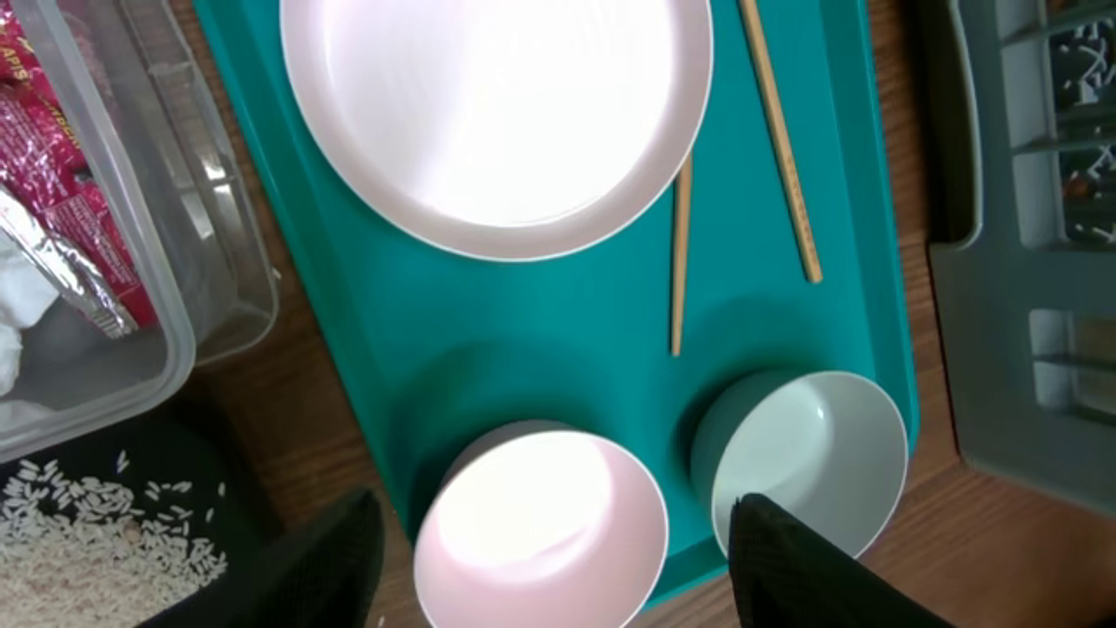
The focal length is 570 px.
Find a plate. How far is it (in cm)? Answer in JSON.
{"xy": [497, 114], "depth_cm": 26.1}
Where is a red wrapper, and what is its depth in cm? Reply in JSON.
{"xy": [61, 150], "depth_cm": 19.6}
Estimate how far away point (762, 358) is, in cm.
32.5
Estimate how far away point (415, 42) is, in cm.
24.6
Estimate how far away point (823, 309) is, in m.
0.330
